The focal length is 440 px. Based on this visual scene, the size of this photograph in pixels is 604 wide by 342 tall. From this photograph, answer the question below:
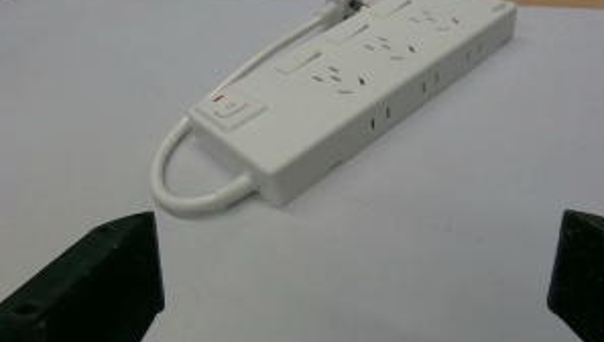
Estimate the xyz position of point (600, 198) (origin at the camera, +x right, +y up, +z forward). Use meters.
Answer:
(0.138, -0.013, 0.198)

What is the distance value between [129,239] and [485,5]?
0.973 ft

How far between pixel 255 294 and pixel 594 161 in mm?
178

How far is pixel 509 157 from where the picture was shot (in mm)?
227

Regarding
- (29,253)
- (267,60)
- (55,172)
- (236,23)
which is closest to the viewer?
(29,253)

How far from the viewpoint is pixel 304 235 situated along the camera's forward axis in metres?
0.212

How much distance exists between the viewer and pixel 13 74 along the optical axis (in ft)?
1.331

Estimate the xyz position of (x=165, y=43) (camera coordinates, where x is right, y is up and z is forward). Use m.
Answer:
(-0.118, 0.110, 0.397)

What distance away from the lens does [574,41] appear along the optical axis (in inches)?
11.70

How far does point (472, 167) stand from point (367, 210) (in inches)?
2.40

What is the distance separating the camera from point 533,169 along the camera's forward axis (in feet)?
0.714

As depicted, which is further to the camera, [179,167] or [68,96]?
[68,96]

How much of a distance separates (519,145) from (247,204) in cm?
14.8

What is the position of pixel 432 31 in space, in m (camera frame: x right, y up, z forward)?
(0.084, 0.089, 0.286)

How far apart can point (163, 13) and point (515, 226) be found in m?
0.390

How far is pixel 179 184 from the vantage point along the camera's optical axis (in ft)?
0.834

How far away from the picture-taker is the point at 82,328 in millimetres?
67

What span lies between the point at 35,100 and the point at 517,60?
1.183ft

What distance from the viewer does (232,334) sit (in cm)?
17.9

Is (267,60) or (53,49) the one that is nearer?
(267,60)

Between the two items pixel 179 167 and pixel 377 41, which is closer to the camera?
pixel 179 167

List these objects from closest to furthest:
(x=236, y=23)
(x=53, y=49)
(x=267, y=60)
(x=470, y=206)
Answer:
1. (x=470, y=206)
2. (x=267, y=60)
3. (x=236, y=23)
4. (x=53, y=49)

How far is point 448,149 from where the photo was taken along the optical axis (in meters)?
0.239
